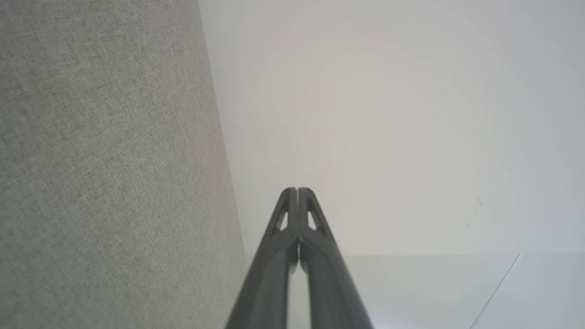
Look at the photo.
Along the camera's viewing axis, point (x=42, y=22) is 5 inches out.
In this image, the depth of point (x=134, y=118) is roughly 8 inches.
The distance from the camera to point (x=93, y=125) is 7 inches.
